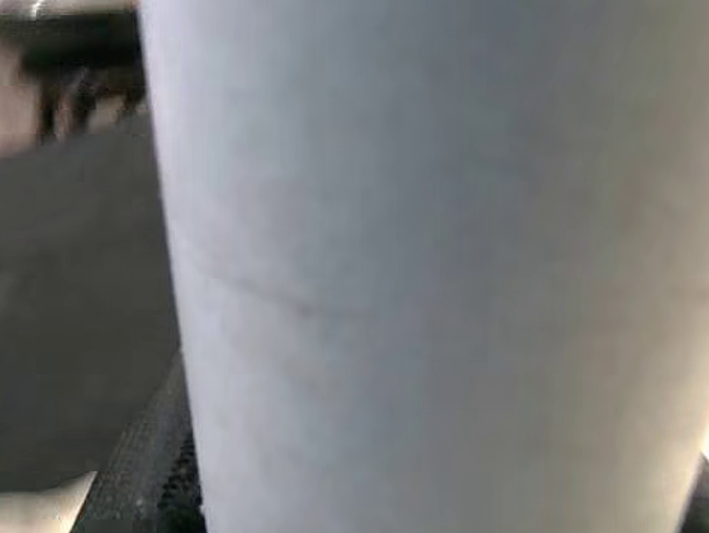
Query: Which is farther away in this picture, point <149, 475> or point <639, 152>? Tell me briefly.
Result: Point <149, 475> is the farther one.
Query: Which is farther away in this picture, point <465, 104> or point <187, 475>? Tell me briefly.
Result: Point <187, 475> is the farther one.
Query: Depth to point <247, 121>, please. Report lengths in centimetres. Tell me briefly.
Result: 4.5 cm or so.
